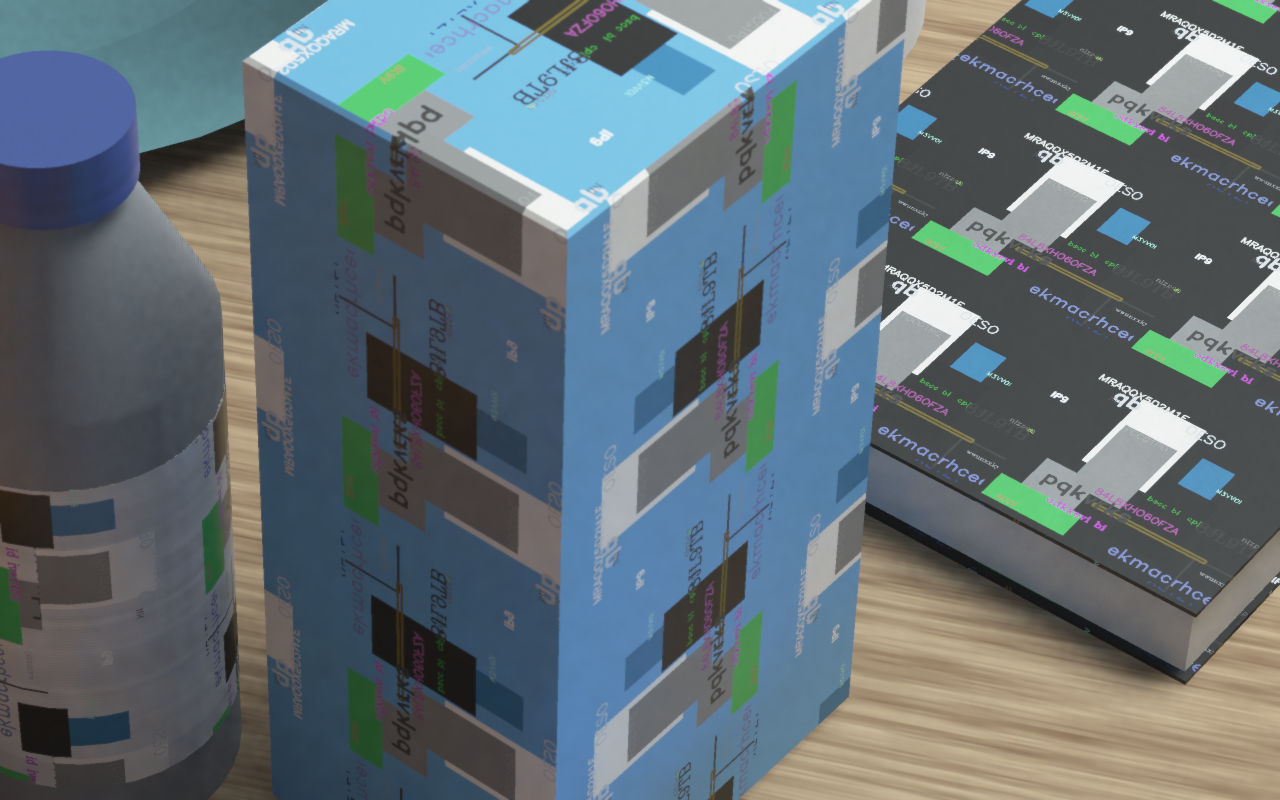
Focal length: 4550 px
Q: How far back from the lens is pixel (302, 483) in centimeters? Round it.
A: Roughly 76 cm.
Q: How far back from the lens is pixel (244, 289) in centimeters? Round it.
A: Roughly 92 cm.
Q: How far back from the lens is pixel (1178, 350) in centimeters? Round it.
A: Roughly 89 cm.
Q: How far back from the lens is pixel (789, 368) in centimeters? Round it.
A: Roughly 76 cm.
Q: How far back from the lens is pixel (8, 313) in centimeters? Round it.
A: Roughly 74 cm.
Q: How far back from the lens is pixel (83, 96) in centimeters? Round it.
A: Roughly 73 cm.
Q: In this picture, how far from the camera is pixel (404, 750) in centimeters? Round it.
A: Roughly 78 cm.
Q: Quick check: how far is pixel (244, 289) from pixel (789, 368) in centimeters? Round it.
A: Roughly 20 cm.
